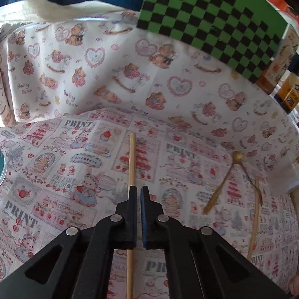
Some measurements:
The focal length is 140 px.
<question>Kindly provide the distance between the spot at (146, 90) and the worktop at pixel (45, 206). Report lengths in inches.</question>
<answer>8.1 inches.</answer>
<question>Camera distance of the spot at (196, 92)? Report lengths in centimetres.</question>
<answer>19.3 centimetres.</answer>
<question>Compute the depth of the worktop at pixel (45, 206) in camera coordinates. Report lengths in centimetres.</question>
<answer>11.2 centimetres.</answer>
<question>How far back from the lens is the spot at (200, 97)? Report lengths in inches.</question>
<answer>7.8 inches.</answer>
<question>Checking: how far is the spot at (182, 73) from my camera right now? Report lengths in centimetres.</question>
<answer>17.5 centimetres.</answer>
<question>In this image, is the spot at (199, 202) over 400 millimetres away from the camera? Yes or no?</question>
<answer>No.</answer>
